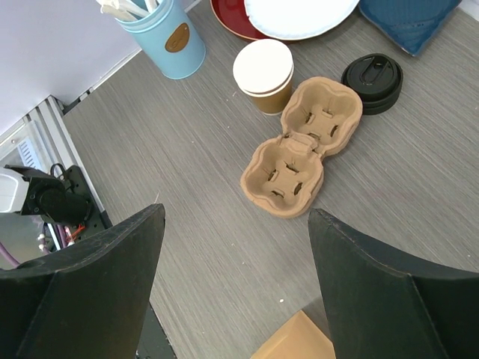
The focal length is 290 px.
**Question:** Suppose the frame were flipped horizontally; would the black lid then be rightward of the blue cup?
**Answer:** no

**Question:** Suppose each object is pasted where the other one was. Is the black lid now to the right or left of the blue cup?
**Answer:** left

